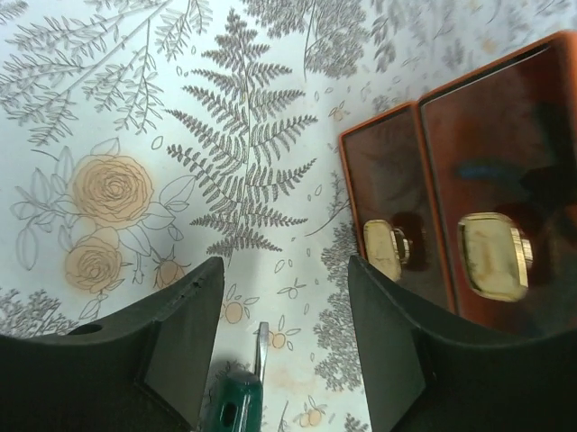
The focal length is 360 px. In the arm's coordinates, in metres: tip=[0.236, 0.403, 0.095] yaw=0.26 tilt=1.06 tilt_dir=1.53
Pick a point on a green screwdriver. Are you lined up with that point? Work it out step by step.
Green screwdriver: pixel (237, 409)
Spot straight below the gripper: (228, 263)
Error right in the image ≈ -0.002 m
Error up in the image ≈ -0.077 m
Image right, in the arm's axes = (cos(yaw), sin(yaw)) = (cos(0.26), sin(0.26)) = (0.966, 0.257)
Image up, in the arm's axes = (-sin(yaw), cos(yaw)) = (-0.257, 0.966)
Move = error right × image right + error up × image up = -0.002 × (0.966, 0.257) + (-0.077) × (-0.257, 0.966) = (0.018, -0.075) m
Goal = tip + move = (0.236, 0.403) + (0.018, -0.075) = (0.254, 0.328) m
Distance to move = √(0.018² + (-0.075)²) = 0.077 m
Lined up (within 0.02 m)? 0.077 ≥ 0.02, so no
